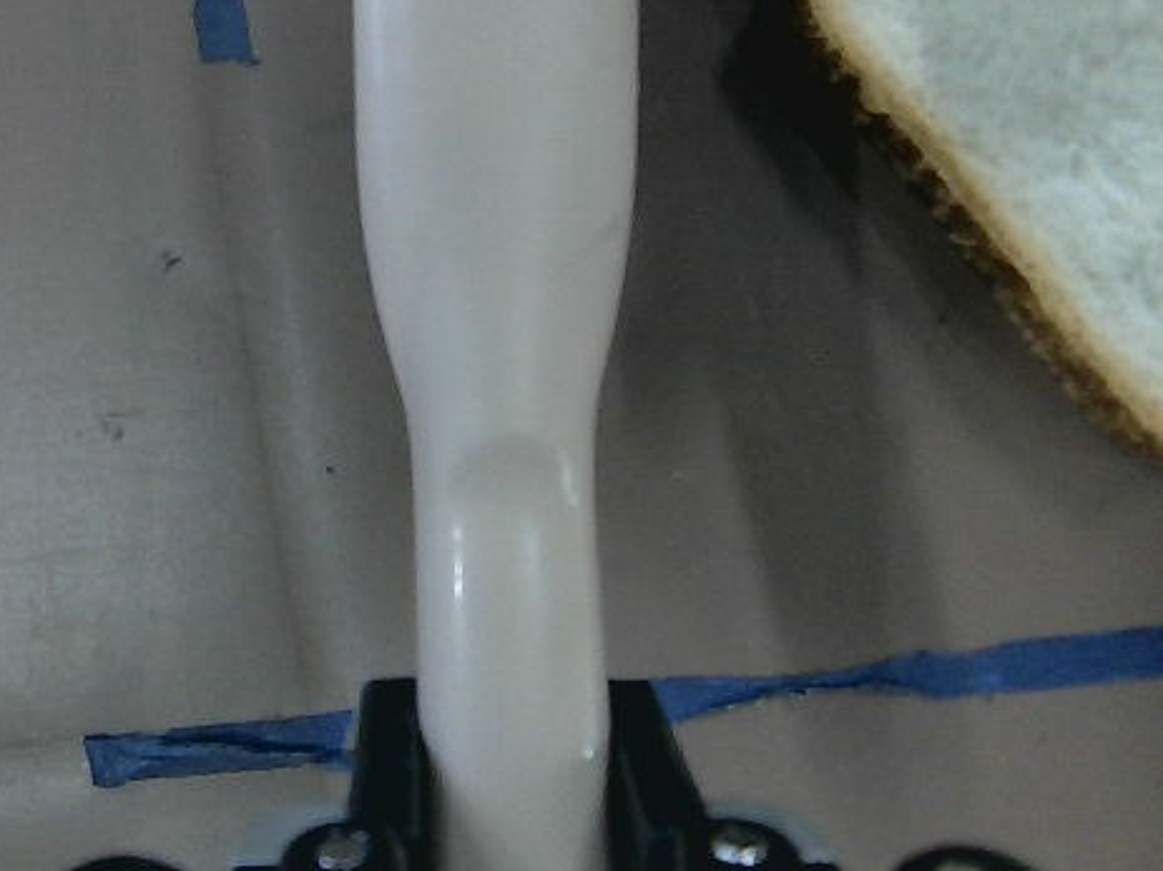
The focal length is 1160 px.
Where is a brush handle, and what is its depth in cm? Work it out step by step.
Position in the image: (501, 229)
Edge pixels: (383, 328), (611, 328)
Apparent size = 611 - 383 = 228 px
Actual size ≈ 2.9 cm
Depth = focal length · actual size / apparent size = 1160 · 2.9 / 228 = 14.8 cm
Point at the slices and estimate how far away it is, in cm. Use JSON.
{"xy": [1056, 207], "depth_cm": 19.3}
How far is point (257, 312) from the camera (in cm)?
23.1
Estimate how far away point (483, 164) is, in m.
0.139
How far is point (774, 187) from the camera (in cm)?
21.6
